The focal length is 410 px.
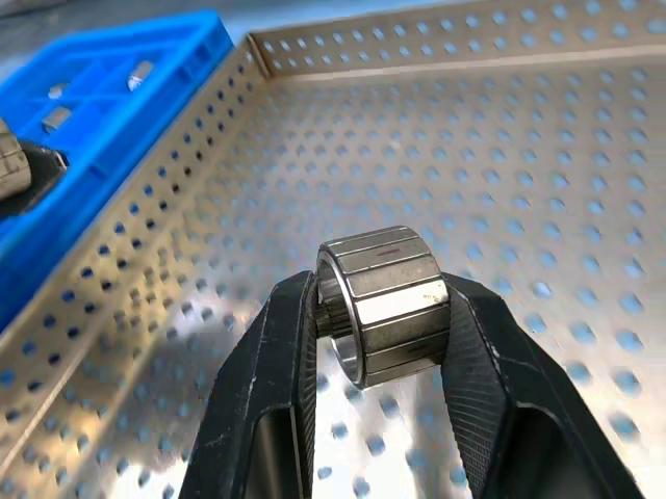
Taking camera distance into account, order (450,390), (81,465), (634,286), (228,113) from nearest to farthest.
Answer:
1. (450,390)
2. (634,286)
3. (81,465)
4. (228,113)

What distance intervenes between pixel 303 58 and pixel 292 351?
0.28 meters

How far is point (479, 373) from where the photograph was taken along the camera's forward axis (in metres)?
0.07

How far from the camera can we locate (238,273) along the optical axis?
21.7 centimetres

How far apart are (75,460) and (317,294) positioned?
17.0 centimetres

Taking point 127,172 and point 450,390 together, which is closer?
point 450,390

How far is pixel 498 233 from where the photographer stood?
178 millimetres

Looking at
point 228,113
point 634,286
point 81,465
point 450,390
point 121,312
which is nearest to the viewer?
point 450,390

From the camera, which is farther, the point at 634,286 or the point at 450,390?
the point at 634,286

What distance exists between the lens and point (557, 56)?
0.735 feet

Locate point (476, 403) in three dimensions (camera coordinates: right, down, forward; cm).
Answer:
(2.5, 2.6, 7.0)

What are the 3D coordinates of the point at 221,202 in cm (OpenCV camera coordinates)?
(-6.8, -3.1, 25.4)

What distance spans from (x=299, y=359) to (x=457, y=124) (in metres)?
0.20

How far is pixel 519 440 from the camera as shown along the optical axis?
2.41 inches

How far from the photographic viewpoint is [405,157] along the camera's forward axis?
0.22 m

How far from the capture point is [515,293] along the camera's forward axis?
161mm

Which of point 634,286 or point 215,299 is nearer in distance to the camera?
point 634,286

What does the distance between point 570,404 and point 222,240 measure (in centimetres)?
20.3

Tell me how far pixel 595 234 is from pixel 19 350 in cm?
26.5

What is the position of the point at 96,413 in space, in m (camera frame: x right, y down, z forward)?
(-0.114, 0.078, 0.197)

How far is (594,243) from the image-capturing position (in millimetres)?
161

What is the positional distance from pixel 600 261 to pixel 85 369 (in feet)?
0.80

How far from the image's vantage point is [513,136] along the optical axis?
0.21 meters
